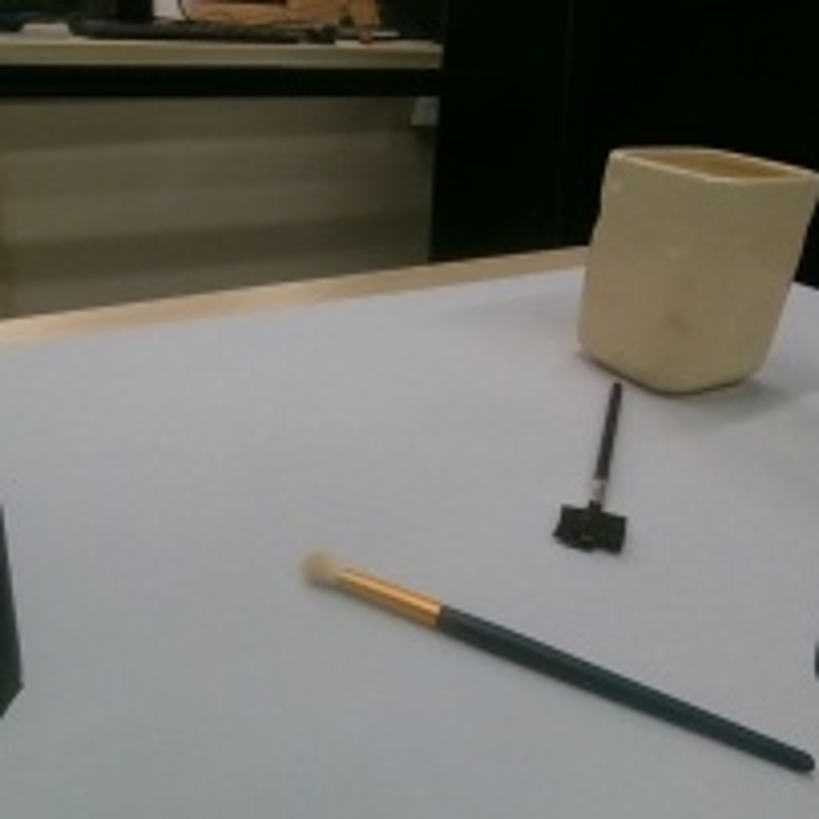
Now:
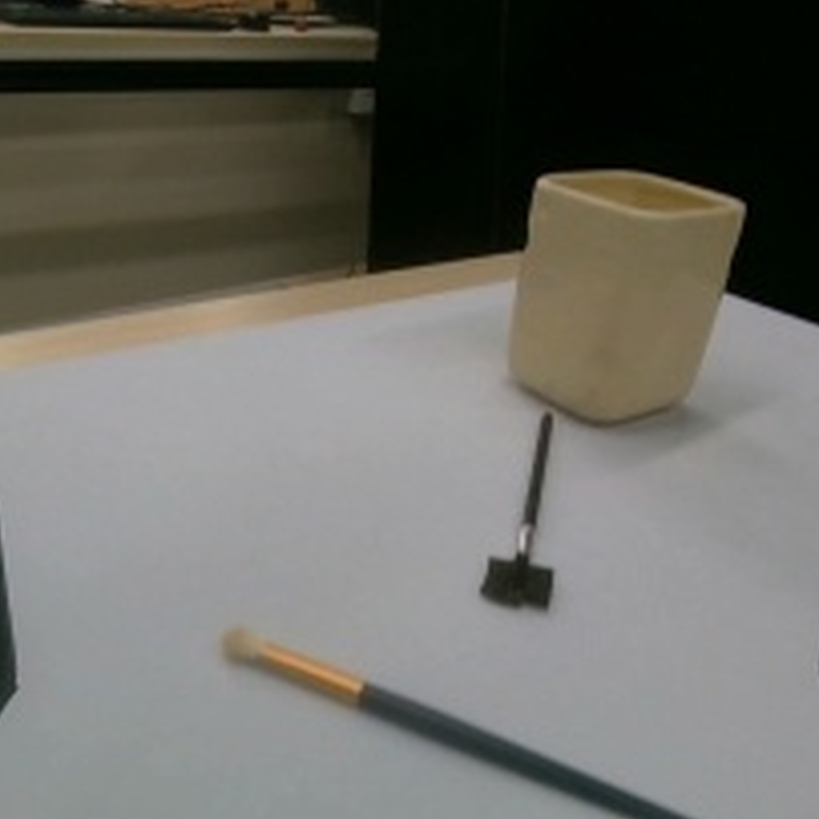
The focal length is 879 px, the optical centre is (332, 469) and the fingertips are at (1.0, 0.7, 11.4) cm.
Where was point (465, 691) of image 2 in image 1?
[541, 621]
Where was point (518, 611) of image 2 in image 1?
[590, 553]
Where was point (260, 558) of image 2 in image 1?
[335, 500]
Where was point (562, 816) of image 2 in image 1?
[640, 733]
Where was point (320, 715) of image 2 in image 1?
[397, 636]
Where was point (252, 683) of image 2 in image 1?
[331, 605]
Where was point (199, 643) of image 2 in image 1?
[279, 569]
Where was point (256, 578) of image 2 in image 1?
[332, 516]
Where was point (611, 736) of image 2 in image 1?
[687, 665]
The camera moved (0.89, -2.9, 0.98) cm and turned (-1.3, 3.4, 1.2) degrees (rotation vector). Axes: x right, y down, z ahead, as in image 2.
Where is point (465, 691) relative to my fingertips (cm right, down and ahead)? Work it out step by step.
Same point in image 1: (541, 621)
Lens distortion: small
With the camera's turn undone = (541, 621) rotated by (1.3, -3.4, -1.2) degrees = (489, 595)
Parallax in y = 595 - 691 = -96 px
Pixels from centre = 595 - 469 = 126 px
Depth = (focal length · move down - pixels from centre · move ahead) / parallax = (879 · (-2.9) - 126 · 0.98) / (-96) = (-2549.1 - 123.48) / (-96) = -2672.58 / (-96) = 27.8 cm
Right of the camera = (x - centre x) · depth / focal length = (465 - 332) · 27.8 / 879 = 4.2 cm
Down from the camera = (y - centre y) · depth / focal length = (691 - 469) · 27.8 / 879 = 7.0 cm
From the fingertips = (right, down, depth) - fingertips = (4.2, 7.0, 27.8) - (1.0, 0.7, 11.4) = (3.2, 6.3, 16.4) cm
Between the fingers? no
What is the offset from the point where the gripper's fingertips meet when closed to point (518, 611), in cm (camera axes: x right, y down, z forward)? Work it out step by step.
Same point in image 1: (590, 553)
Lens distortion: small
With the camera's turn undone = (590, 553) rotated by (1.3, -3.4, -1.2) degrees = (535, 527)
Parallax in y = 527 - 611 = -84 px
Pixels from centre = 527 - 469 = 58 px
Depth = (focal length · move down - pixels from centre · move ahead) / parallax = (879 · (-2.9) - 58 · 0.98) / (-84) = (-2549.1 - 56.84) / (-84) = -2605.94 / (-84) = 31.0 cm
Right of the camera = (x - centre x) · depth / focal length = (518 - 332) · 31.0 / 879 = 6.6 cm
Down from the camera = (y - centre y) · depth / focal length = (611 - 469) · 31.0 / 879 = 5.0 cm
From the fingertips = (right, down, depth) - fingertips = (6.6, 5.0, 31.0) - (1.0, 0.7, 11.4) = (5.6, 4.3, 19.6) cm
Between the fingers? no
